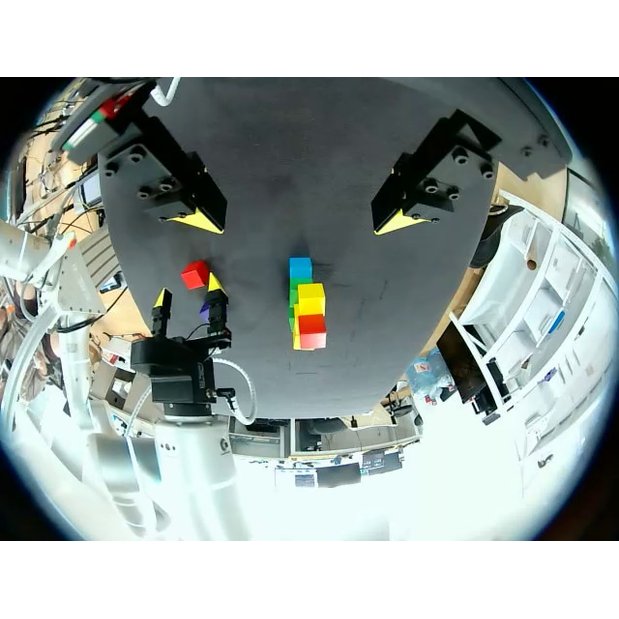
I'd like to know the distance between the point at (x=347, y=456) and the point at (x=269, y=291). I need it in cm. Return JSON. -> {"result_cm": 263.4}
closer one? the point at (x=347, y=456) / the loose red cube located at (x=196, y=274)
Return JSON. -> {"result": "loose red cube located at (x=196, y=274)"}
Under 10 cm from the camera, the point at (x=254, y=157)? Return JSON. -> {"result": false}
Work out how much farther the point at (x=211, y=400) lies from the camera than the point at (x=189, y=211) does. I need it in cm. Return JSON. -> {"result_cm": 13.7}
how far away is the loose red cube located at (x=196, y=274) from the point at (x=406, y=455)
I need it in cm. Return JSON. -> {"result_cm": 322.5}
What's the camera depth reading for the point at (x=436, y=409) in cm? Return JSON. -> {"result_cm": 180.2}
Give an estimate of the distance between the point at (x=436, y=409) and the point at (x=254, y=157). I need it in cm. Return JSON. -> {"result_cm": 272.7}
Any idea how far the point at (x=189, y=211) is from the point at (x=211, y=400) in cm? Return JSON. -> {"result_cm": 21.2}
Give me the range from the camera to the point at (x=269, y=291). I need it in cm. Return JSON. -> {"result_cm": 33.1}
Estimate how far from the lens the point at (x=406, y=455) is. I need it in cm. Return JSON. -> {"result_cm": 198.5}
